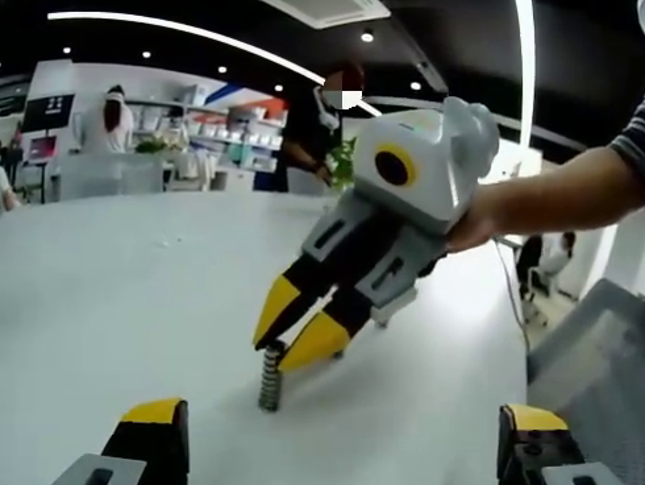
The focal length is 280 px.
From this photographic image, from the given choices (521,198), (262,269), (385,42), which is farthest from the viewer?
(385,42)

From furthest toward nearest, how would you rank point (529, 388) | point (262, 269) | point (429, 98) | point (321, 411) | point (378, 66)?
point (429, 98), point (378, 66), point (262, 269), point (529, 388), point (321, 411)

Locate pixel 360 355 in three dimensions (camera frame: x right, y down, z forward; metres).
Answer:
(0.037, 0.114, 0.265)

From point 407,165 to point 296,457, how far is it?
0.626ft

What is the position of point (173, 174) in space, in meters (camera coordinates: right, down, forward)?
(-1.459, -0.693, 2.392)

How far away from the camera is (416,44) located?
286.1cm

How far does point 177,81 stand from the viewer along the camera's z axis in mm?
3808

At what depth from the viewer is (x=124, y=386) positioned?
0.153 meters

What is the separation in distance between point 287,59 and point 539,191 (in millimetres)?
5095

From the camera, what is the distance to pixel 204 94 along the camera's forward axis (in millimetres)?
4203

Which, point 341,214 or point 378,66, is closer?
point 341,214

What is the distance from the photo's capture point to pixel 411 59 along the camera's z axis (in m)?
3.373

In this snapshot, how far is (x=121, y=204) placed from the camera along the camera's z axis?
700mm

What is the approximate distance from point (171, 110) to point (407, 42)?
3750mm

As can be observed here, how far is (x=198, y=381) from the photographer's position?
0.186 meters

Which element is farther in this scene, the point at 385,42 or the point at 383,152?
the point at 385,42

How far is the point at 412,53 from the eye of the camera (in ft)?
10.134

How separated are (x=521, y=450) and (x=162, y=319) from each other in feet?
1.001

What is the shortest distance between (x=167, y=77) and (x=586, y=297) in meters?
5.507

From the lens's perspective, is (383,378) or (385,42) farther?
(385,42)

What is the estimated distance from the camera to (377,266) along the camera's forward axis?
0.172 m

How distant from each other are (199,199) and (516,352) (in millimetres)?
1007

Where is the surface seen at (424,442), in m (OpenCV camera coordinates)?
(0.075, 0.150, 0.160)
